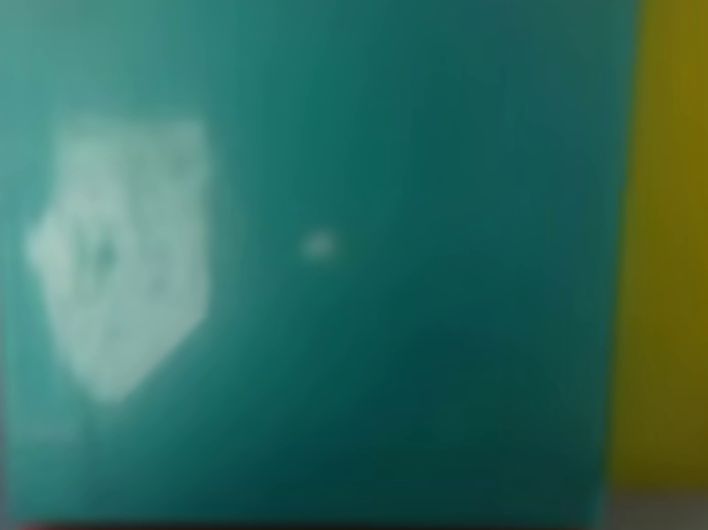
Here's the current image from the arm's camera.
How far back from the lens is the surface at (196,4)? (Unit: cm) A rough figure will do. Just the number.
8
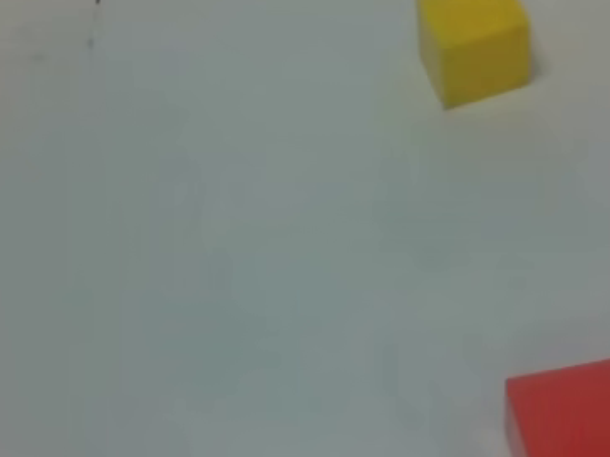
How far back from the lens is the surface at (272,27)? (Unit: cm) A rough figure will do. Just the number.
49
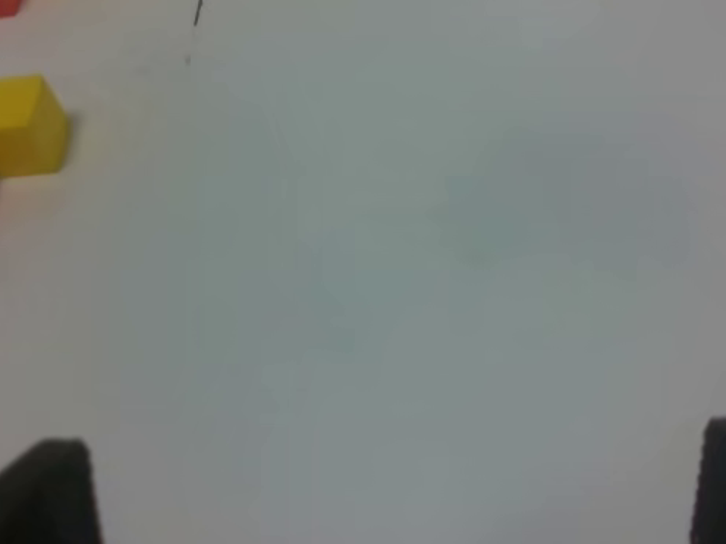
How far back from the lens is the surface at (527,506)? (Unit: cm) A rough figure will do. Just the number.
33
